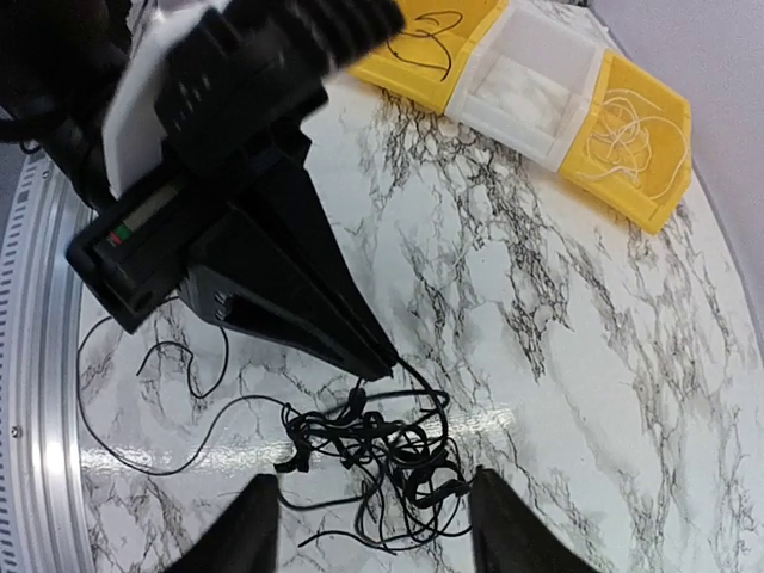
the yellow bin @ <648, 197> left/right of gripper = right
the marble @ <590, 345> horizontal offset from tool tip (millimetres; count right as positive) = +189
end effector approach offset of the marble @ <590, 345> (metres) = 0.202
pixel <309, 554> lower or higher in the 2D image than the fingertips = lower
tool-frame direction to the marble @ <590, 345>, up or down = down
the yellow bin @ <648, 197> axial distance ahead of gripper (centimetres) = 26.7
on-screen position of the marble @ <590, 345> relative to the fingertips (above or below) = above
